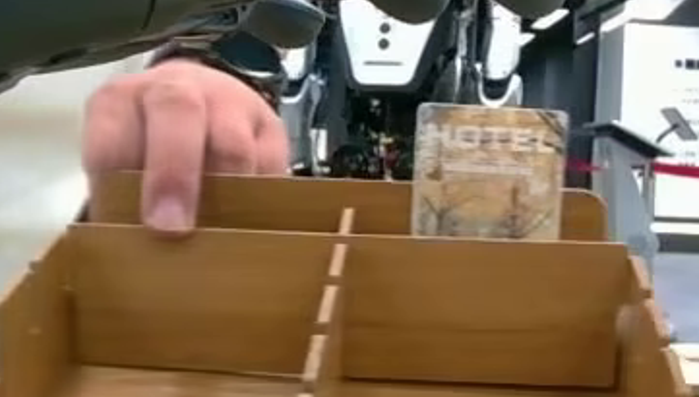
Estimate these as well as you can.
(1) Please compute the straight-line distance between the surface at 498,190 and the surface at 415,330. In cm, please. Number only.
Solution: 5.7
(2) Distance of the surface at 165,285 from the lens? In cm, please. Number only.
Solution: 28.3
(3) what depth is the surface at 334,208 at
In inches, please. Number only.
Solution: 12.0
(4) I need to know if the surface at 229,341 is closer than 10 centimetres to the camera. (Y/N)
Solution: N.
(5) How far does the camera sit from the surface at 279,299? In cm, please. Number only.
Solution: 28.1
